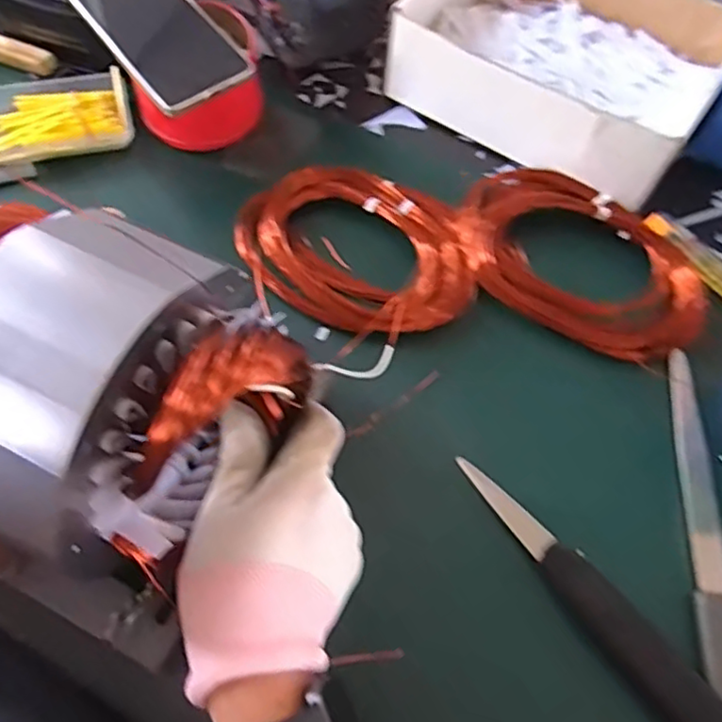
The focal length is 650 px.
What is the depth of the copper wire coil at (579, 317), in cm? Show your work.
Edges: (464, 201), (703, 329)
Real size ≈ 19.8 cm
Size in pixels = √((703 - 464)² + (329 - 201)²) = 271 px
Depth = focal length · real size / size in pixels = 650 · 19.8 / 271 = 47.5 cm
